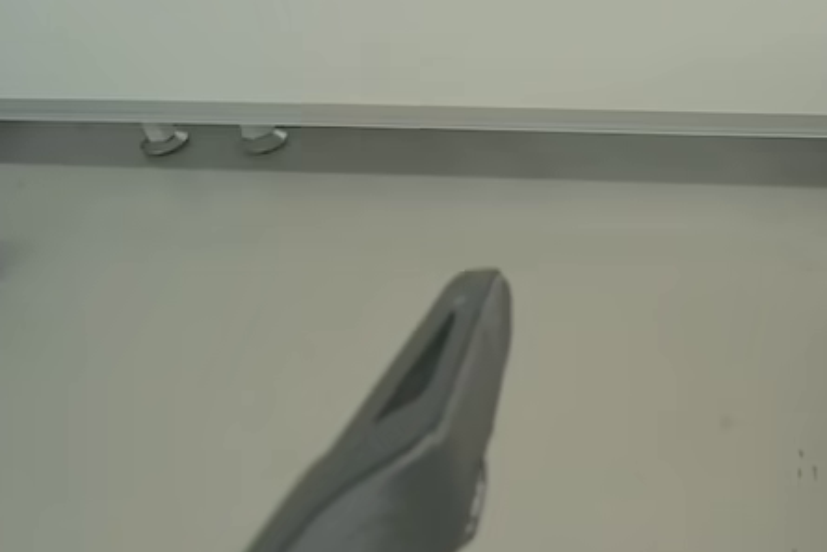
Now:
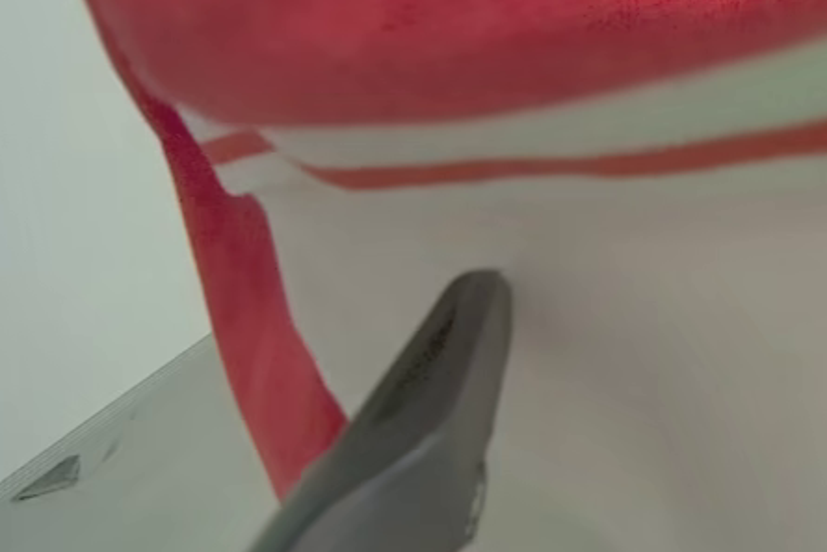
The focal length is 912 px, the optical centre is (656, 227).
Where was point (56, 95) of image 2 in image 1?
out of view
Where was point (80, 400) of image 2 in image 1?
out of view
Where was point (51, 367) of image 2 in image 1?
out of view
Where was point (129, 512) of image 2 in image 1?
out of view
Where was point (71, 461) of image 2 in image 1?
out of view
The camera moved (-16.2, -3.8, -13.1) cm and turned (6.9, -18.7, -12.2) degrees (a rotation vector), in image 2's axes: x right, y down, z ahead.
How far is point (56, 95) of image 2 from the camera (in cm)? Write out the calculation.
Match in image 1: out of view, so can't triangulate
Estimated depth ~ 63.9 cm
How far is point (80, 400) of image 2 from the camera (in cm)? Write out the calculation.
Match in image 1: out of view, so can't triangulate
Estimated depth ~ 70.3 cm
